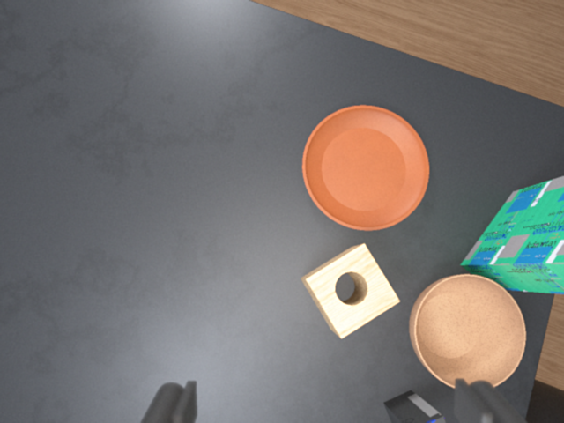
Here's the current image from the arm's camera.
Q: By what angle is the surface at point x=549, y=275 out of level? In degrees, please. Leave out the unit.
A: 90
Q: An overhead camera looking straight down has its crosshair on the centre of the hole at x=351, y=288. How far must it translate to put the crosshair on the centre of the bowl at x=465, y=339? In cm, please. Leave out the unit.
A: 12.7
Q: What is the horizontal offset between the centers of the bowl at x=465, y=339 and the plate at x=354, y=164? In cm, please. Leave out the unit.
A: 19.9
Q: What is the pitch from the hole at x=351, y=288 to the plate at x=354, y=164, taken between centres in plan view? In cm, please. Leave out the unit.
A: 13.7
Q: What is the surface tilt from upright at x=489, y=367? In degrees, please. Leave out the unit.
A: 22
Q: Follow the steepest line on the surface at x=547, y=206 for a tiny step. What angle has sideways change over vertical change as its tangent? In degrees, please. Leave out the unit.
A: 0
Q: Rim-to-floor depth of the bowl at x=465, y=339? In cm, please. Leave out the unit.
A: 4.8
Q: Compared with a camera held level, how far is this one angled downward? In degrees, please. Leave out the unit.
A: 82
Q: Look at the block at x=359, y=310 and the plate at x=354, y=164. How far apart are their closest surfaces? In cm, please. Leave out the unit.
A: 1.9
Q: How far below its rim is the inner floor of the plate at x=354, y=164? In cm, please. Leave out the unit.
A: 1.1
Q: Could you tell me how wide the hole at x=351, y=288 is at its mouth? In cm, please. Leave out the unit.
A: 3.3
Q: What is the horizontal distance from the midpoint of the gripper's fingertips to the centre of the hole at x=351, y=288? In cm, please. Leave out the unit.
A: 7.3
